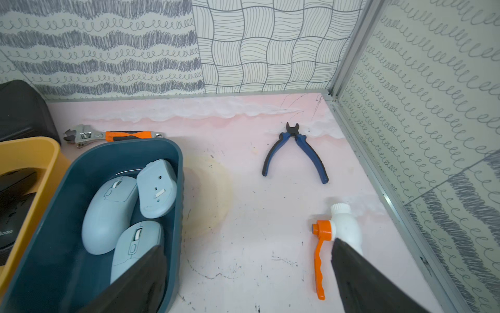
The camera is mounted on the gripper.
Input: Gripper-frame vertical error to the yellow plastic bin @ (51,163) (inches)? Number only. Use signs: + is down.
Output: 1.6
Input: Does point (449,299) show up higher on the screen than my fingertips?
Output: no
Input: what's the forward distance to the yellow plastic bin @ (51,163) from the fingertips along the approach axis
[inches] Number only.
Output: 6.4
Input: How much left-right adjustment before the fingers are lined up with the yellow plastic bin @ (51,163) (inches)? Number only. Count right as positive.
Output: -11.6
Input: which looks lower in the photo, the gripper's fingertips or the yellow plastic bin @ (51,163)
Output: the gripper's fingertips
